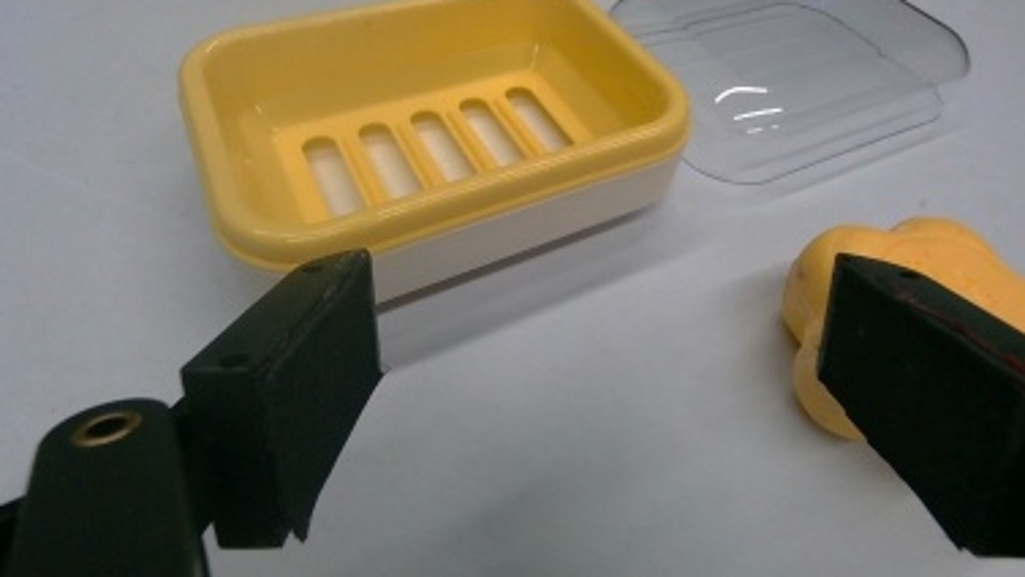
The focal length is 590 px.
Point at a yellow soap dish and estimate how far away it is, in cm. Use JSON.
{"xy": [433, 129], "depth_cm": 19.7}
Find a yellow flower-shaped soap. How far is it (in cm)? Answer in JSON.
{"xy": [936, 246], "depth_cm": 14.2}
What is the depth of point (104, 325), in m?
0.148
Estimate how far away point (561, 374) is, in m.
0.150
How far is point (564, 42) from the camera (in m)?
0.207
